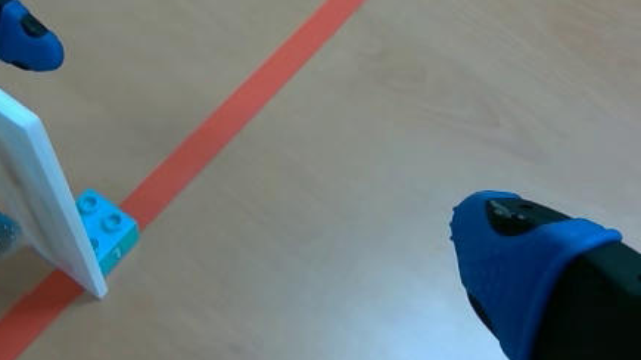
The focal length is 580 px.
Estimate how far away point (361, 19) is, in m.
0.389
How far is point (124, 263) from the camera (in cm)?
29.9
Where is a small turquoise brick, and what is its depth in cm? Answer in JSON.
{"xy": [111, 229], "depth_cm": 28.3}
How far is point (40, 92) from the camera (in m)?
0.340
